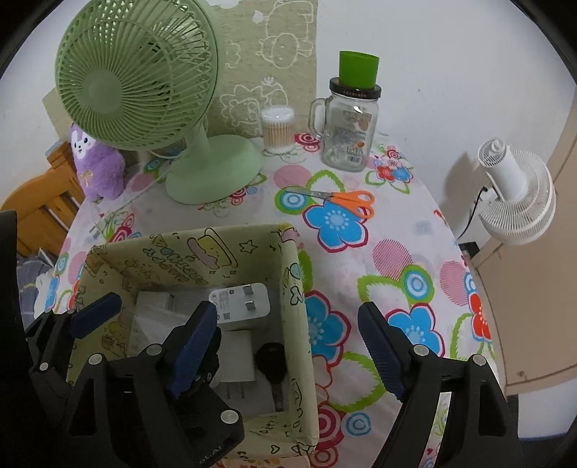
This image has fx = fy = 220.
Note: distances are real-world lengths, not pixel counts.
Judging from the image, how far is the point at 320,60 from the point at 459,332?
47.2 cm
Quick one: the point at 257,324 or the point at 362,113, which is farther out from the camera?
the point at 362,113
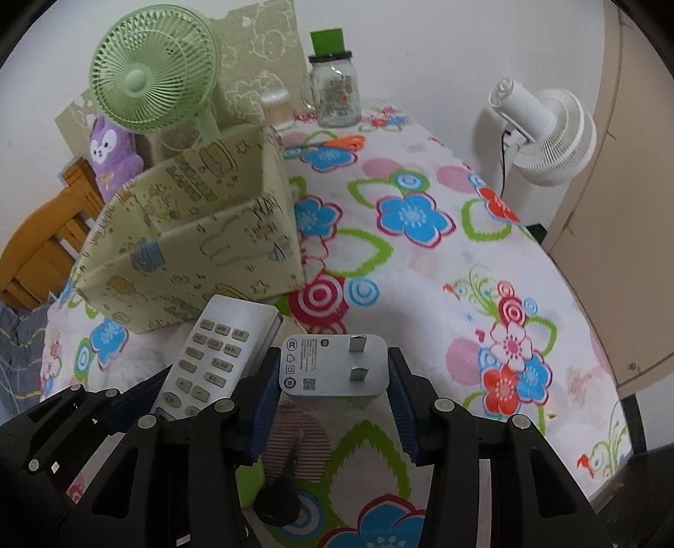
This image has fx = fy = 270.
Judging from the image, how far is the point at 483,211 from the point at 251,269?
25.1 cm
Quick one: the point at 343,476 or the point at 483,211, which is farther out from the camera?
the point at 483,211
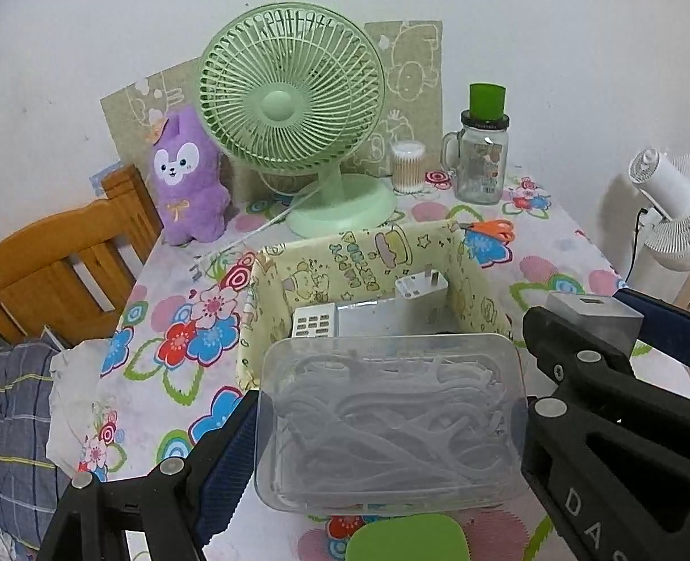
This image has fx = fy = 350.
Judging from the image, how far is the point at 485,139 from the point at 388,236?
25.3 cm
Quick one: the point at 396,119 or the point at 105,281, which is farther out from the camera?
the point at 105,281
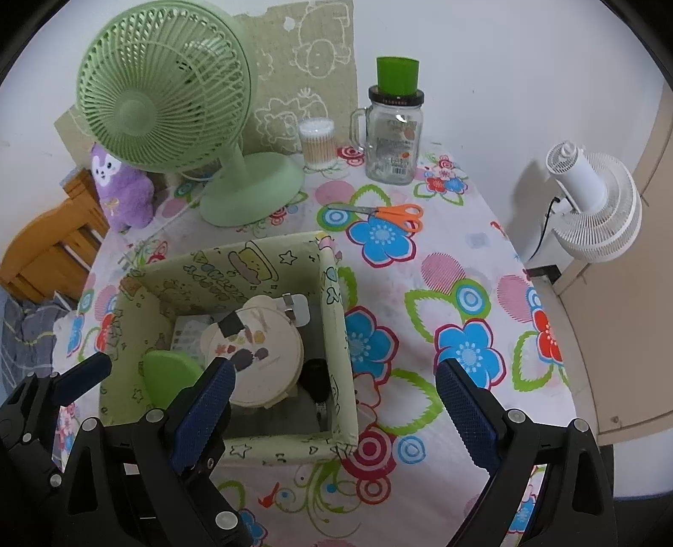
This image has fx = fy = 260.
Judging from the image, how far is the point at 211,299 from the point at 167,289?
4.8 cm
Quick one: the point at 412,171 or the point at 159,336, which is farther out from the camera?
the point at 412,171
